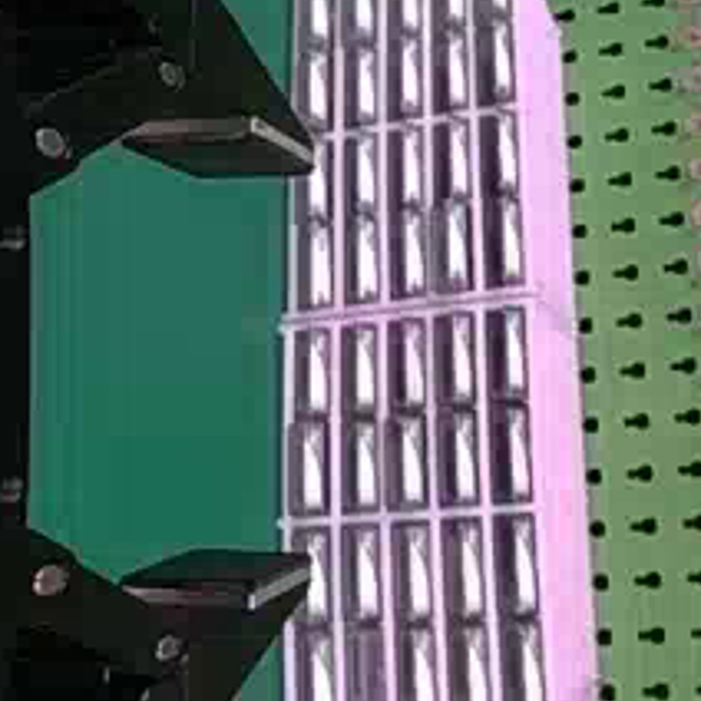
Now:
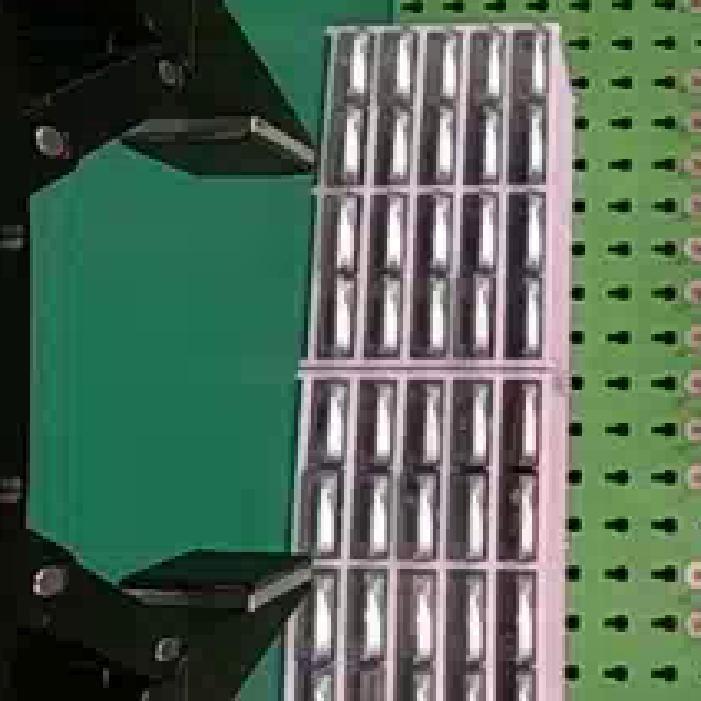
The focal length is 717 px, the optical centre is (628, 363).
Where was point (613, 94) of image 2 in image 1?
[600, 21]
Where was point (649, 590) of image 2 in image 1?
[681, 541]
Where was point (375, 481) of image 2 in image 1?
[359, 429]
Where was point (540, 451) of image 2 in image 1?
[529, 383]
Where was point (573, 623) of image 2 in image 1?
[602, 582]
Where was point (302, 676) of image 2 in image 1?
[300, 642]
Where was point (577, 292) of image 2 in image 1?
[578, 230]
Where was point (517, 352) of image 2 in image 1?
[498, 280]
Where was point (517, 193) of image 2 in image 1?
[487, 115]
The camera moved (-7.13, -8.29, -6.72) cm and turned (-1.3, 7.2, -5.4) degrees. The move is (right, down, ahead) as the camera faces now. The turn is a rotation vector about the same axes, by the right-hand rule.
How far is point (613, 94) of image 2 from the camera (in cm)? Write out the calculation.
In image 1: (600, 21)
Lens distortion: small
With the camera's turn undone = (600, 21) rotated by (1.3, -7.2, 5.4) degrees = (542, -8)
Disparity in y = -8 - 94 = -102 px
Pixels from centre = -8 - 363 = -371 px
Depth = (focal length * move down - pixels from centre * move ahead) / disparity = (717 * (-8.29) - (-371) * (-6.72)) / (-102) = (-5943.93 - 2493.12) / (-102) = -8437.05 / (-102) = 82.7 cm
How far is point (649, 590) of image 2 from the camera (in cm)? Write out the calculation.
In image 1: (681, 541)
Lens distortion: small
With the camera's turn undone = (681, 541) rotated by (1.3, -7.2, 5.4) degrees = (575, 524)
Disparity in x = 575 - 649 = -74 px
Pixels from centre = 575 - 628 = -53 px
Depth = (focal length * move right - pixels from centre * move ahead) / disparity = (717 * (-7.13) - (-53) * (-6.72)) / (-74) = (-5112.21 - 356.16) / (-74) = -5468.37 / (-74) = 73.9 cm
